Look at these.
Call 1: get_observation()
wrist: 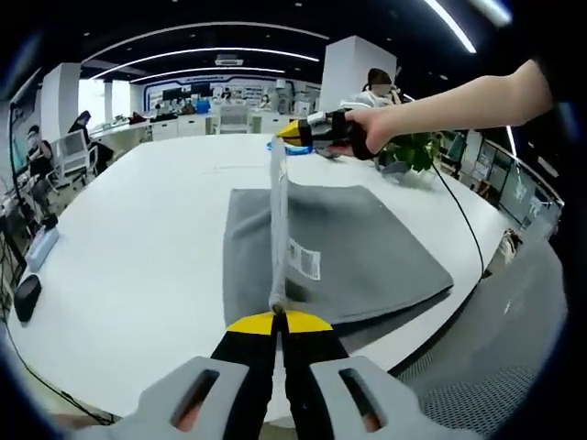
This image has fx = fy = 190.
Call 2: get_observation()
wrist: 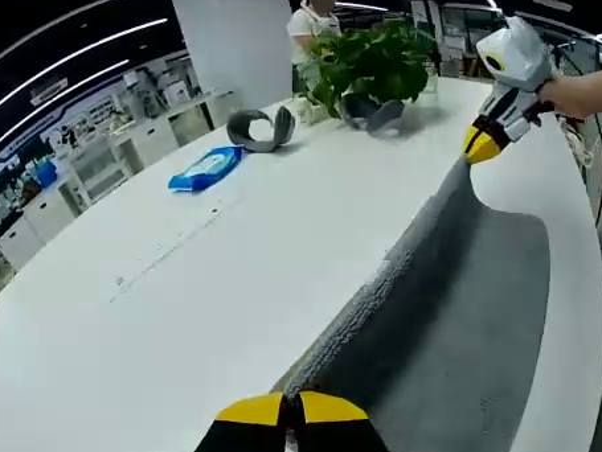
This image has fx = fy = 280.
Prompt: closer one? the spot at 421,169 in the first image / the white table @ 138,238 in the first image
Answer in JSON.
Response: {"answer": "white table @ 138,238 in the first image"}

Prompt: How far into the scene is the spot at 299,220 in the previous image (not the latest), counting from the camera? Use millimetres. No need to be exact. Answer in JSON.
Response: {"answer_mm": 344}

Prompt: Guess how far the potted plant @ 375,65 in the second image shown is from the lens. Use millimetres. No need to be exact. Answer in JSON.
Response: {"answer_mm": 591}

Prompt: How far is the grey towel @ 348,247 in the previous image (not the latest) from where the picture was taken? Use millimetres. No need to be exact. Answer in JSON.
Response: {"answer_mm": 298}

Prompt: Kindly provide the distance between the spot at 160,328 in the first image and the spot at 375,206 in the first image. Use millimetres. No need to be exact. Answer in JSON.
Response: {"answer_mm": 472}

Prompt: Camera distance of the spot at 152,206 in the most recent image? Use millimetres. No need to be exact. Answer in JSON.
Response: {"answer_mm": 565}

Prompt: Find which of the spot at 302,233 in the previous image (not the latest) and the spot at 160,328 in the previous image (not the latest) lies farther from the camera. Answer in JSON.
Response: {"answer": "spot at 302,233 in the previous image (not the latest)"}

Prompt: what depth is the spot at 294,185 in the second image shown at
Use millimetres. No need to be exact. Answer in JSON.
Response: {"answer_mm": 484}

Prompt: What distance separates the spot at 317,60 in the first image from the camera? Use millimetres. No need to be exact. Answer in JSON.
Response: {"answer_mm": 3805}

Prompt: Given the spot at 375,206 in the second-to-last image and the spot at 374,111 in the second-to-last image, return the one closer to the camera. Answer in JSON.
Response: {"answer": "spot at 374,111 in the second-to-last image"}

